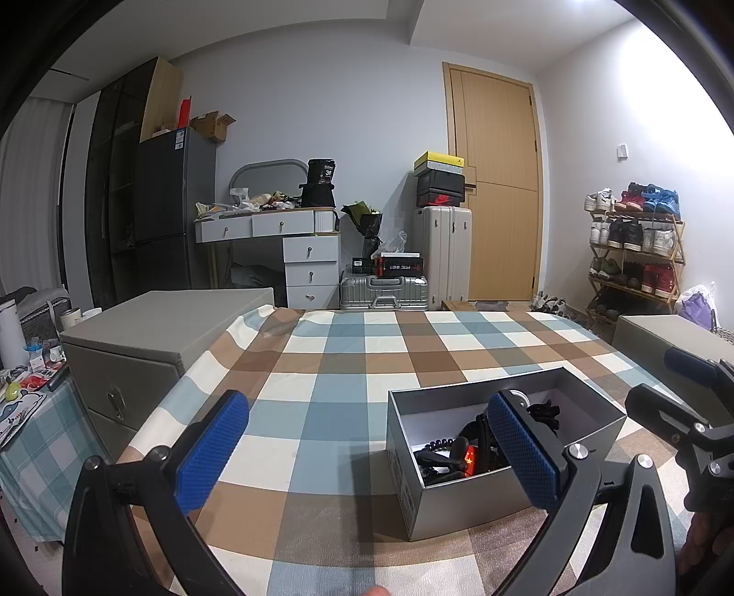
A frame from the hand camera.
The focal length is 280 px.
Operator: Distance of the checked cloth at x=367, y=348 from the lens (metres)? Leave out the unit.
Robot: 0.432
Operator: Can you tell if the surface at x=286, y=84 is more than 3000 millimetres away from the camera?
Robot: no
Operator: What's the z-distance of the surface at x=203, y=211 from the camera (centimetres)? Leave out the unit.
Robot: 163.7
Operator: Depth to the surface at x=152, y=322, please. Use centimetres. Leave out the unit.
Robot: 39.8
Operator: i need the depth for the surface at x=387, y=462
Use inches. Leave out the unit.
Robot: 8.3
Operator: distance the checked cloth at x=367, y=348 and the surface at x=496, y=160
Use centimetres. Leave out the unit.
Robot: 225.2
